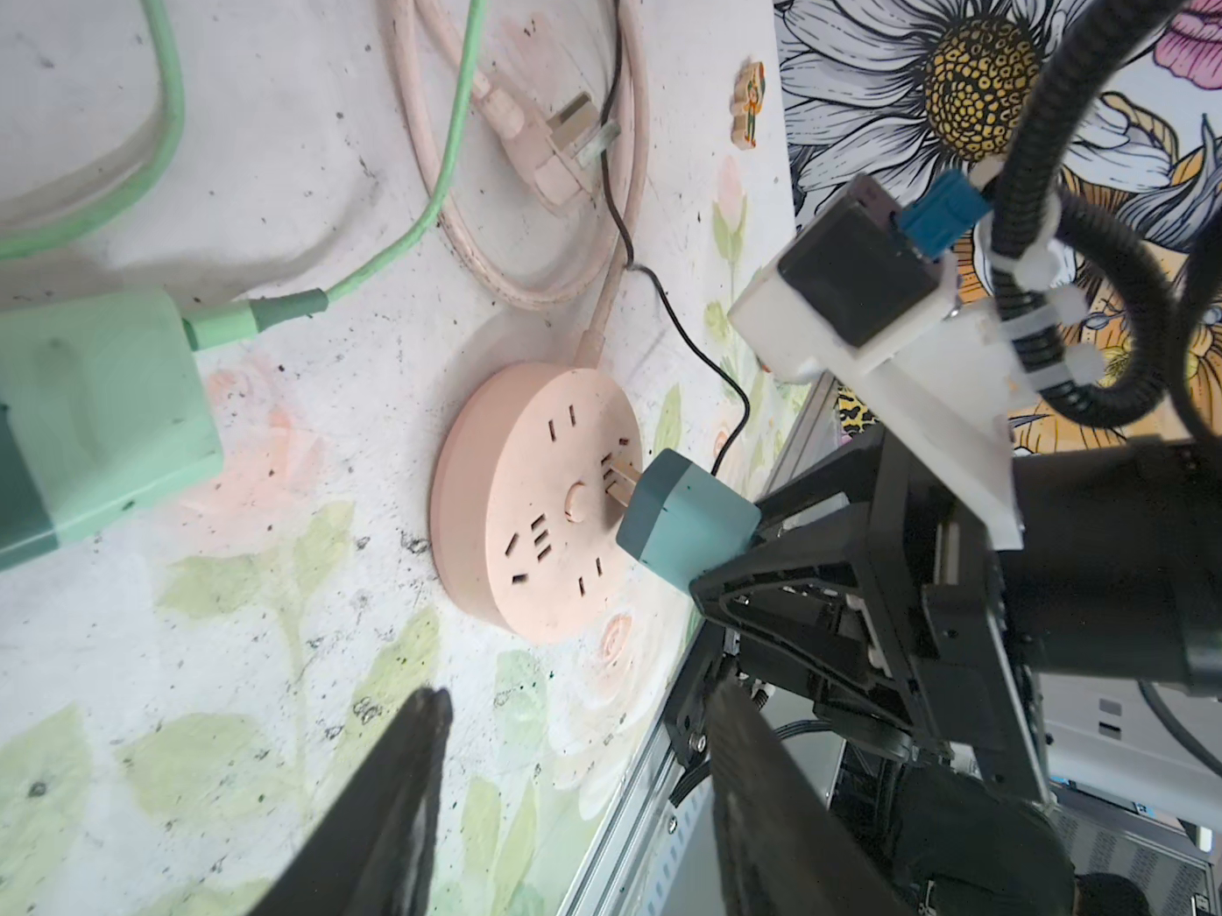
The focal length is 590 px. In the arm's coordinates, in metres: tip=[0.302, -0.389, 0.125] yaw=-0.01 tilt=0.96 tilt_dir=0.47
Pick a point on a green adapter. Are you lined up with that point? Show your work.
Green adapter: at (32, 427)
Spot straight below the gripper: (252, 564)
Gap right in the image ≈ -0.048 m
Gap up in the image ≈ 0.044 m
Image right, in the arm's axes = (cos(yaw), sin(yaw)) = (cos(-0.01), sin(-0.01)) = (1.000, -0.010)
Image up, in the arm's axes = (-sin(yaw), cos(yaw)) = (0.010, 1.000)
Move = gap right × image right + gap up × image up = -0.048 × (1.000, -0.010) + 0.044 × (0.010, 1.000) = (-0.048, 0.044) m
Target = tip + move = (0.302, -0.389) + (-0.048, 0.044) = (0.254, -0.345) m
Length of the move = √((-0.048)² + 0.044²) = 0.065 m
Lined up (within 0.02 m)? 0.065 ≥ 0.02, so no
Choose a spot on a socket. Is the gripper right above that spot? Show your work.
Socket: at (533, 500)
Spot straight below the gripper: (252, 564)
Gap right in the image ≈ 0.084 m
Gap up in the image ≈ 0.004 m
Image right, in the arm's axes = (cos(yaw), sin(yaw)) = (cos(-0.01), sin(-0.01)) = (1.000, -0.010)
Image up, in the arm's axes = (-sin(yaw), cos(yaw)) = (0.010, 1.000)
Move = gap right × image right + gap up × image up = 0.084 × (1.000, -0.010) + 0.004 × (0.010, 1.000) = (0.084, 0.003) m
Target = tip + move = (0.302, -0.389) + (0.084, 0.003) = (0.386, -0.386) m
Length of the move = √(0.084² + 0.003²) = 0.084 m
Lined up (within 0.02 m)? 0.084 ≥ 0.02, so no
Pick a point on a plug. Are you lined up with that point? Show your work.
Plug: at (678, 515)
Spot straight below the gripper: (252, 564)
Gap right in the image ≈ 0.128 m
Gap up in the image ≈ -0.005 m (measured parallel to the ground, though from here the point appears above the landing spot)
Image right, in the arm's axes = (cos(yaw), sin(yaw)) = (cos(-0.01), sin(-0.01)) = (1.000, -0.010)
Image up, in the arm's axes = (-sin(yaw), cos(yaw)) = (0.010, 1.000)
Move = gap right × image right + gap up × image up = 0.128 × (1.000, -0.010) + (-0.005) × (0.010, 1.000) = (0.128, -0.006) m
Target = tip + move = (0.302, -0.389) + (0.128, -0.006) = (0.430, -0.395) m
Length of the move = √(0.128² + (-0.006)²) = 0.128 m
Lined up (within 0.02 m)? 0.128 ≥ 0.02, so no
